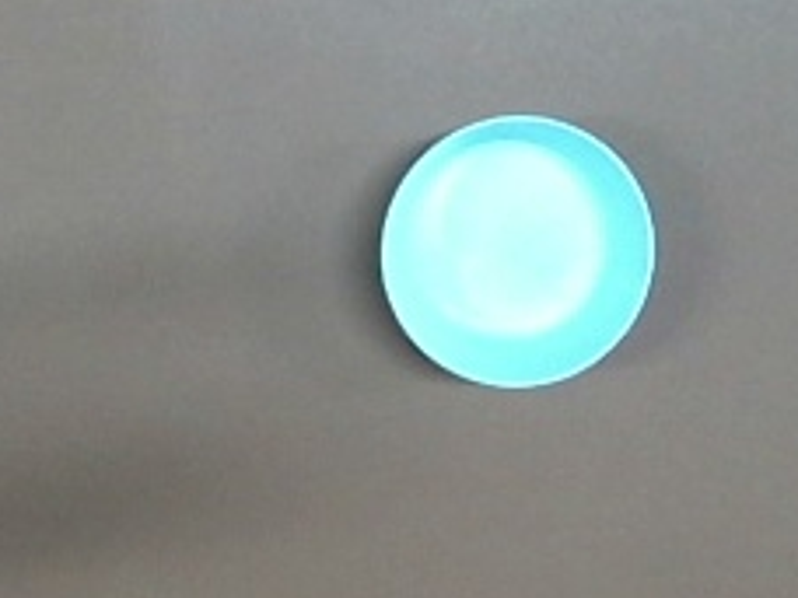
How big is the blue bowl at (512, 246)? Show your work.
Actual size ~ 12.3 cm
Opposite edges: (379, 253), (656, 253)
Apparent size = 656 - 379 = 277 px
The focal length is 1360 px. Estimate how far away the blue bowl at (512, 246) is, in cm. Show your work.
Depth = focal length * actual size / apparent size = 1360 * 12.3 / 277 = 60.4 cm
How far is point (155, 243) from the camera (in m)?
0.631
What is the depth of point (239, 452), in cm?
64.9
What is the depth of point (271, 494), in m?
0.652
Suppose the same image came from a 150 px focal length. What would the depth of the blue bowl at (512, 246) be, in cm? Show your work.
Depth = focal length * actual size / apparent size = 150 * 12.3 / 277 = 6.7 cm
